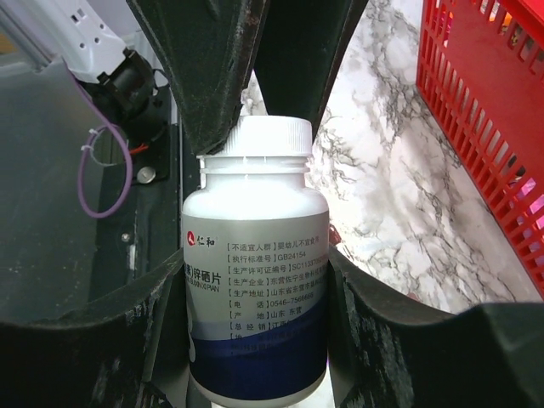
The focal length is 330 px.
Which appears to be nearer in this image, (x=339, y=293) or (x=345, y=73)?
(x=339, y=293)

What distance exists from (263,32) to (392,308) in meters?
0.11

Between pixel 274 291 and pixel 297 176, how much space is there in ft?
0.12

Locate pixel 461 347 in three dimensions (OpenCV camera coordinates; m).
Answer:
(0.024, 0.018, 0.042)

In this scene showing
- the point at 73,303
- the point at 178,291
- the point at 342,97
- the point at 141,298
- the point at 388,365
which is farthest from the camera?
the point at 342,97

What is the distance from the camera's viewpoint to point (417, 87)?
0.50m

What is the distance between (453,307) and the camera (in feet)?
1.20

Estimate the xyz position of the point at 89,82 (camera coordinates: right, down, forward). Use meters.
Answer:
(-0.233, -0.155, 0.417)

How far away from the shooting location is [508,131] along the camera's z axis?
31.4 cm

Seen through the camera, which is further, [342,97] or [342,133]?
[342,97]

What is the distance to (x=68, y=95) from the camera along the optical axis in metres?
0.64

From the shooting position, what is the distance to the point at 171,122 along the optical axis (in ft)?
1.82

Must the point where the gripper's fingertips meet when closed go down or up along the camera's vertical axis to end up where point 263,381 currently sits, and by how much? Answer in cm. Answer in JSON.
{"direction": "down", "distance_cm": 3.2}

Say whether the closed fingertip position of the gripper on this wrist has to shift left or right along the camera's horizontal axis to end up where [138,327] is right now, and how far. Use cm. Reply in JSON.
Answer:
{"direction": "left", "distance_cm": 2.6}

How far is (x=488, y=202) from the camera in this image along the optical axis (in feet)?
1.30

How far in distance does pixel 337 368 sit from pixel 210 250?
0.189 feet

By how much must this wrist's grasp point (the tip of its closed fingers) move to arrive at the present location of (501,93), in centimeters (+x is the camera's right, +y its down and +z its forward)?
(21.7, -12.4, 15.8)

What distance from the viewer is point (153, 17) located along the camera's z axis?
9.5 cm

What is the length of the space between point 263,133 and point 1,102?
80.7cm

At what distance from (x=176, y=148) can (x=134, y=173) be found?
75mm

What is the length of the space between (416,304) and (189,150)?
0.50m

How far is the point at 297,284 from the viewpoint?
0.10 meters

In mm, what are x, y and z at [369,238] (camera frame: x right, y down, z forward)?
(119, 41, 417)

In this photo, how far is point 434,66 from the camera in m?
0.42

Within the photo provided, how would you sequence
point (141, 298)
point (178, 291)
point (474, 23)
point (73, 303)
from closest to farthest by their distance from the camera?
point (141, 298)
point (178, 291)
point (474, 23)
point (73, 303)

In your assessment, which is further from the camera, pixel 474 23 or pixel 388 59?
pixel 388 59

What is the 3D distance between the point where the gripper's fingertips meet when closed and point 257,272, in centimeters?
5.4
